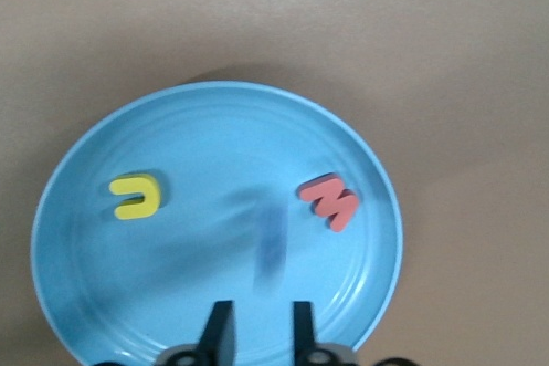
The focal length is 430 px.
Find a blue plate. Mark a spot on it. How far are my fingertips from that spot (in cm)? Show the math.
Where the fingertips would meet: pixel (262, 322), depth ~ 16.4 cm
Blue plate: pixel (127, 289), depth ~ 24.9 cm
Ahead = object depth - fingertip depth = 24.9 - 16.4 = 8.5 cm
Right of the fingertips ~ -8.5 cm
Down from the fingertips ~ 1.2 cm
Straight-line distance = sqrt(ahead**2 + right**2 + down**2) = sqrt(8.5**2 + (-8.5)**2 + 1.2**2) = 12.1 cm
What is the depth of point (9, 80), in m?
0.21
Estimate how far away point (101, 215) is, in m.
0.23
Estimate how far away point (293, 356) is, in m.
0.12
